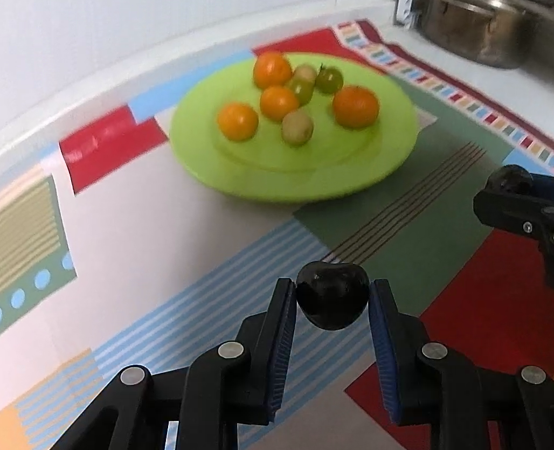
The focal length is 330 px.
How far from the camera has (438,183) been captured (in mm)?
239

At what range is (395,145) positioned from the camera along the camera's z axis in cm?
24.5

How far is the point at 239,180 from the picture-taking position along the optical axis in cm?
23.2

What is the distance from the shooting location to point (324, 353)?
6.76 inches

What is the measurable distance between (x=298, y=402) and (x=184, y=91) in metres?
0.31

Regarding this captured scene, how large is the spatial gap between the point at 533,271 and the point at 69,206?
1.231ft

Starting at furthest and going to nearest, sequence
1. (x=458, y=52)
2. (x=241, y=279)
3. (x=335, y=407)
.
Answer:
1. (x=458, y=52)
2. (x=241, y=279)
3. (x=335, y=407)

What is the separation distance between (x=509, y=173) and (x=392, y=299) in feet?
0.34

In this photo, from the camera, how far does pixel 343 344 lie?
0.17 m

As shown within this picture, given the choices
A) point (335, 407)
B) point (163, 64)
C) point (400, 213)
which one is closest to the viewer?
point (335, 407)

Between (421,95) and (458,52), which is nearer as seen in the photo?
(421,95)

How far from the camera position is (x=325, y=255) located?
0.21 meters

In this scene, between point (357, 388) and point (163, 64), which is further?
point (163, 64)

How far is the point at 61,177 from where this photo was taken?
27.3 centimetres

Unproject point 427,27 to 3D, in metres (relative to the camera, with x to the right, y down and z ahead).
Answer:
(0.222, -0.306, 0.406)

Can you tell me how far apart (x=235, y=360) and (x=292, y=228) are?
0.495 feet

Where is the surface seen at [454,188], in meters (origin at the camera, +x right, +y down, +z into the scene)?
(0.139, -0.028, 0.234)

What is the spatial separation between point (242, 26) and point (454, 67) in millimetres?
286

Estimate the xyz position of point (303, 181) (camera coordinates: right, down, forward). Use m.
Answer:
(0.018, -0.030, 0.228)

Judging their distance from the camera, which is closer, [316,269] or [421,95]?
[316,269]

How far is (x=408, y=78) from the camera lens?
1.116ft

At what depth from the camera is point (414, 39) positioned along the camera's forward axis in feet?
1.38

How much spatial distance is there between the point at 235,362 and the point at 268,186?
16.0 centimetres
